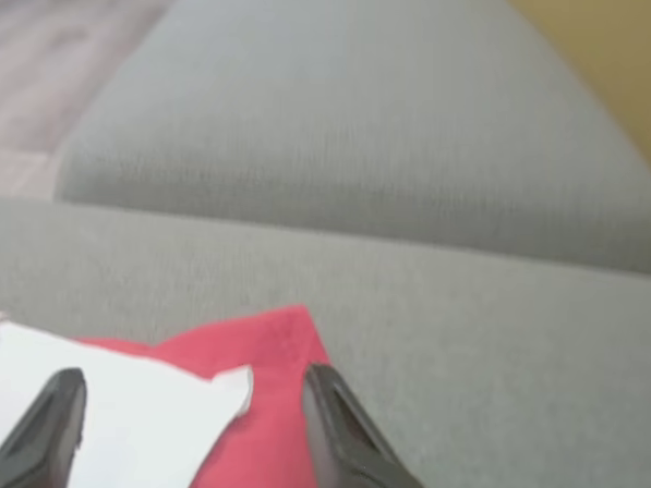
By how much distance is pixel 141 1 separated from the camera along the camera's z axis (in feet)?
7.052

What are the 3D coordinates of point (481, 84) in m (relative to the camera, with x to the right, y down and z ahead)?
(0.147, -0.153, 0.616)

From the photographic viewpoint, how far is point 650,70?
2.240 ft

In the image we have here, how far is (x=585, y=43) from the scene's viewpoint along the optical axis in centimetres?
84.5

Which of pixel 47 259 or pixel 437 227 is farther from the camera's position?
pixel 437 227

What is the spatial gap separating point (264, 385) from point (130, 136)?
1.171 ft

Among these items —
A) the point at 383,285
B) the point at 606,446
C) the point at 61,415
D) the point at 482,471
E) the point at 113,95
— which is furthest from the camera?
the point at 113,95

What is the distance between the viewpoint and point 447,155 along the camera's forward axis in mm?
502

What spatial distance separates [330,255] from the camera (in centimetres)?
31.9

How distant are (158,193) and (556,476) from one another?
35.9 cm

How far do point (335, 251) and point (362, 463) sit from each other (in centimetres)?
24.5

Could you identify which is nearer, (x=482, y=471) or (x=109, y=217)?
(x=482, y=471)

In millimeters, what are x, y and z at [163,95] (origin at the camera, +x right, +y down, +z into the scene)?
(-155, -144, 524)

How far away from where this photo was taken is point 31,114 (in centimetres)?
125.7

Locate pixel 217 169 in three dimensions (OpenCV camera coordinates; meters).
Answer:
(-0.091, -0.064, 0.465)

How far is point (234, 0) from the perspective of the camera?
792 millimetres

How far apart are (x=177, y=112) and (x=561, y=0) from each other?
27.27 inches

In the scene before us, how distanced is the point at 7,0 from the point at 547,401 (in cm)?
244.2

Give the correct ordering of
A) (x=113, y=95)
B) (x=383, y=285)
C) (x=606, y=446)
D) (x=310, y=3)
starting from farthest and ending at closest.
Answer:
(x=310, y=3), (x=113, y=95), (x=383, y=285), (x=606, y=446)

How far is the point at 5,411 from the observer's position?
159 mm

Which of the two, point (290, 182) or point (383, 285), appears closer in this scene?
point (383, 285)

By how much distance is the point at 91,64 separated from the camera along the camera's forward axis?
156.8 centimetres

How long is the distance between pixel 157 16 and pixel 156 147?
175.1cm
